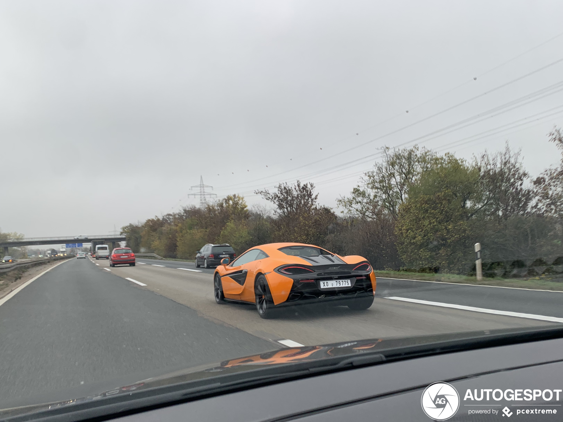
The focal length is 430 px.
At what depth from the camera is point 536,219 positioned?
15711mm

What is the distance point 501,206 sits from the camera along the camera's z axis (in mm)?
17734

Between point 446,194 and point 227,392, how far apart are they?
1701 centimetres

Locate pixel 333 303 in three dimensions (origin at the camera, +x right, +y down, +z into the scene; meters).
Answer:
(0.92, 1.64, 7.64)

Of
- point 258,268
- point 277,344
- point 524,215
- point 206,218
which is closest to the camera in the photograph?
point 277,344

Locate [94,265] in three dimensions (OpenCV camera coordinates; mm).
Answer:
(-15321, 4486, 35438)

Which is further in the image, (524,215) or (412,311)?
(524,215)

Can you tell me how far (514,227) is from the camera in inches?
636

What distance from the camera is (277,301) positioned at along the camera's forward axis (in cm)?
682

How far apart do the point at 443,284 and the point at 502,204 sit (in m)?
7.28

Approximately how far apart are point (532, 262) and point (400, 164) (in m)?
12.4

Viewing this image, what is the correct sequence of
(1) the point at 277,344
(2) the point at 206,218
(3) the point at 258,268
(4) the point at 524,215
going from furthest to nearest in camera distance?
(2) the point at 206,218
(4) the point at 524,215
(3) the point at 258,268
(1) the point at 277,344

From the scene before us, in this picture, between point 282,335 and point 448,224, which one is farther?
point 448,224

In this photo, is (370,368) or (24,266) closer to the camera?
(370,368)

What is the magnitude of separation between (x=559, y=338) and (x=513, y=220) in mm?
15518

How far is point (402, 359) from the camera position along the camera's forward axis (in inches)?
84.7

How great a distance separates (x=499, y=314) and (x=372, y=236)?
13.4 metres

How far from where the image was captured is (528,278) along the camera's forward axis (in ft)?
49.1

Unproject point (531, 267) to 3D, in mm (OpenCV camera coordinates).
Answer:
(8945, 2025, 15492)

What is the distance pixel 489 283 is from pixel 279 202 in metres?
18.9

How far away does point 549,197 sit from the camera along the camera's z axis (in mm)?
15523

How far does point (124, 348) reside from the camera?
17.8 feet

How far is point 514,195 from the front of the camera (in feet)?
56.6
